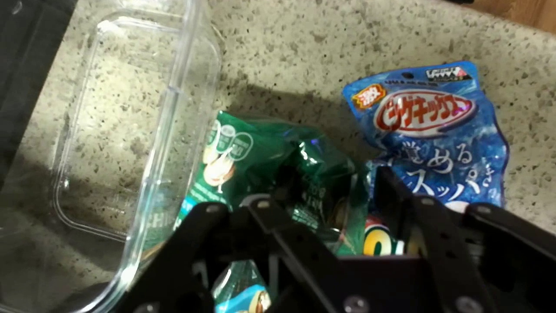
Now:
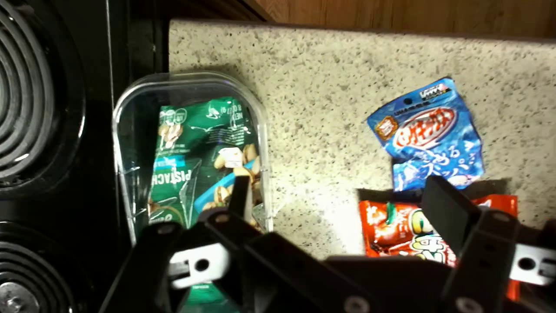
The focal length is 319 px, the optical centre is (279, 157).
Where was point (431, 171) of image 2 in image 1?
[421, 184]
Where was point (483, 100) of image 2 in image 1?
[509, 104]
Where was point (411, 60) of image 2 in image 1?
[418, 25]
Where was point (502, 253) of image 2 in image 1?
on the gripper
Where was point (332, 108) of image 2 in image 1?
[295, 62]
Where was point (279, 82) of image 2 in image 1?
[234, 10]
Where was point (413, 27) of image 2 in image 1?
hidden
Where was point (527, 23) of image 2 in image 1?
hidden
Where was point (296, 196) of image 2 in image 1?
hidden
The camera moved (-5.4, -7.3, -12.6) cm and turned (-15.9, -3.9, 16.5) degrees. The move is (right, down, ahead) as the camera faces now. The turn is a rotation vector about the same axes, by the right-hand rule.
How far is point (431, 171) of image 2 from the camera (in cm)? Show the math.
In image 1: (421, 184)
Lens distortion: small
Without the rotation = (421, 184) rotated by (15.9, 3.9, -16.5) degrees = (442, 47)
Disparity in y = 47 - 171 = -124 px
Pixels from centre = 47 - 157 = -110 px
Depth = (focal length × move down - pixels from centre × move ahead) / disparity = (319 × (-7.3) - (-110) × (-12.6)) / (-124) = (-2328.7 - 1386) / (-124) = -3714.7 / (-124) = 30.0 cm
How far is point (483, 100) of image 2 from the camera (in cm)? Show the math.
In image 1: (509, 104)
Lens distortion: small
Without the rotation = (509, 104) rotated by (15.9, 3.9, -16.5) degrees = (533, -81)
Disparity in y = -81 - 100 = -181 px
Pixels from centre = -81 - 157 = -238 px
Depth = (focal length × move down - pixels from centre × move ahead) / disparity = (319 × (-7.3) - (-238) × (-12.6)) / (-181) = (-2328.7 - 2998.8) / (-181) = -5327.5 / (-181) = 29.4 cm
